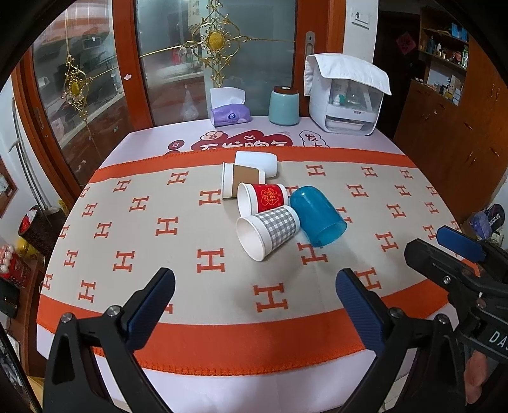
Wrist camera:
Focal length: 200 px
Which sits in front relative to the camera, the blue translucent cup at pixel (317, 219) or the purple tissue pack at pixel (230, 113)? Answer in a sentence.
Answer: Looking at the blue translucent cup at pixel (317, 219) and the purple tissue pack at pixel (230, 113), what sits nearer the lens is the blue translucent cup.
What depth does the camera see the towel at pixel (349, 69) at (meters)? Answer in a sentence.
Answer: Seen from the camera, the towel at pixel (349, 69) lies at a depth of 0.434 m.
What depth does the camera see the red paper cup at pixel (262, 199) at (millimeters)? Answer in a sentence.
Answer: The red paper cup at pixel (262, 199) appears at a camera distance of 327 mm.
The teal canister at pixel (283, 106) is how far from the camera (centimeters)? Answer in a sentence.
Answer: From the viewpoint of this photo, the teal canister at pixel (283, 106) is 59.6 cm away.
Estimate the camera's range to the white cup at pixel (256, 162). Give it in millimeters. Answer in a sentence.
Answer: The distance between the lens and the white cup at pixel (256, 162) is 406 mm.
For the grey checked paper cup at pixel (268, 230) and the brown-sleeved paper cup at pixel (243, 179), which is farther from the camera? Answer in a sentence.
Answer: Of the grey checked paper cup at pixel (268, 230) and the brown-sleeved paper cup at pixel (243, 179), the more distant from the viewpoint is the brown-sleeved paper cup.
